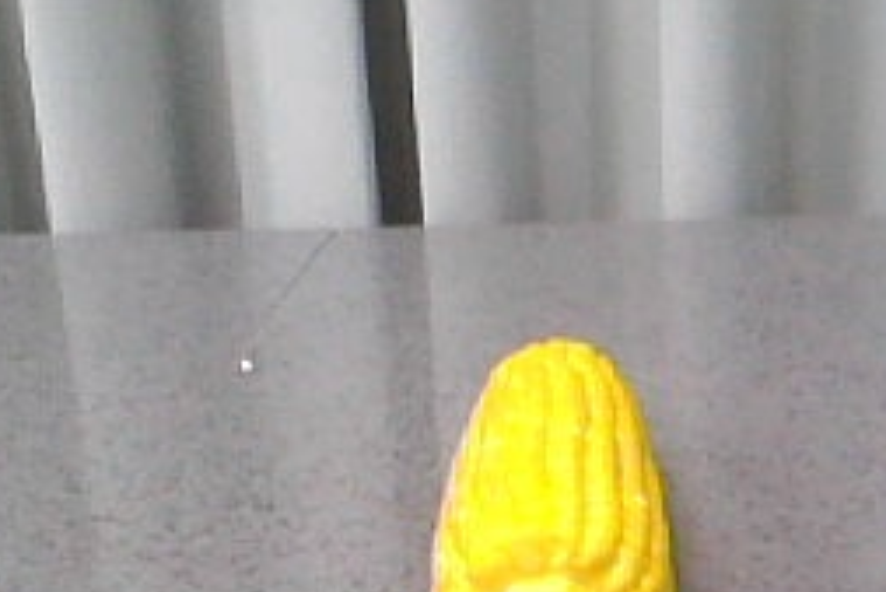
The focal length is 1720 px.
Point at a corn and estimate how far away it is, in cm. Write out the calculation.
Pixel: (558, 583)
Edge pixels: (439, 523), (667, 523)
Size in the image = 667 − 439 = 228 px
True size ≈ 4.8 cm
Distance from the camera = focal length × true size ÷ size in the image = 1720 × 4.8 ÷ 228 = 36.2 cm
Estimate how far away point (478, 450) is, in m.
0.394
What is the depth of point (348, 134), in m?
0.781
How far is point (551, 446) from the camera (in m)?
0.383
